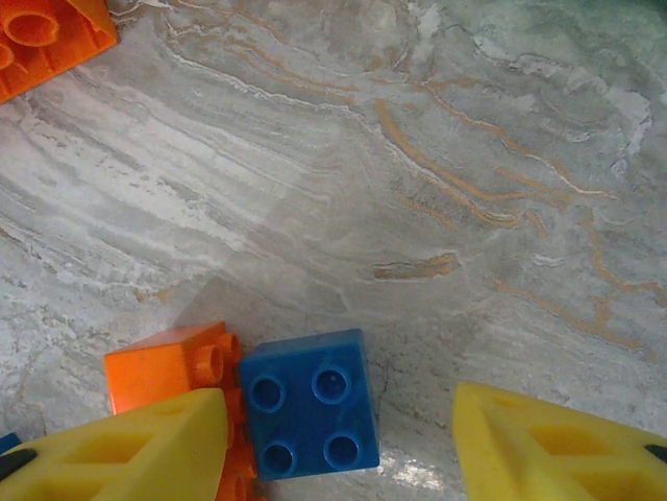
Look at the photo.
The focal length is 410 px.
If this photo were printed on clear film and viewed from the front, would the orange brick at (177,360) be on the right or left of the blue lego at (311,418)?
left
To grab the blue lego at (311,418) from the side while staying clear of the orange brick at (177,360), approach from its left or right side, camera's view?
right
